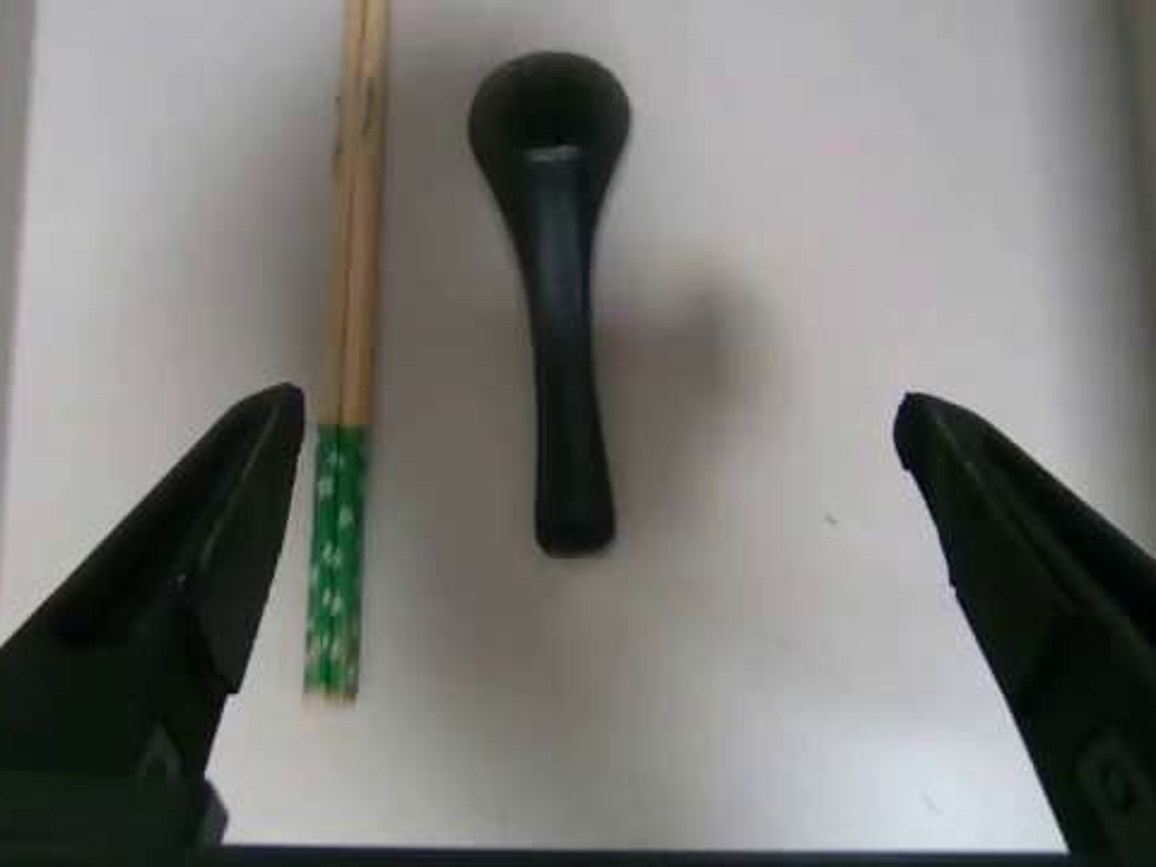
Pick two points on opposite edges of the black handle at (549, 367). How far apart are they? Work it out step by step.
Actual size ~ 14.3 cm
Endpoints: (549, 54), (549, 552)
Size in the image = 552 - 54 = 498 px
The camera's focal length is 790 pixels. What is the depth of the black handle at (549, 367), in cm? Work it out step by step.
Depth = focal length * actual size / size in the image = 790 * 14.3 / 498 = 22.7 cm
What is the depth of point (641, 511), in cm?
22.9
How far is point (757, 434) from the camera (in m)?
0.229
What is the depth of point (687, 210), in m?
0.232
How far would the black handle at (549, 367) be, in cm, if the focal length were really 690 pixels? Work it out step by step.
Depth = focal length * actual size / size in the image = 690 * 14.3 / 498 = 19.8 cm
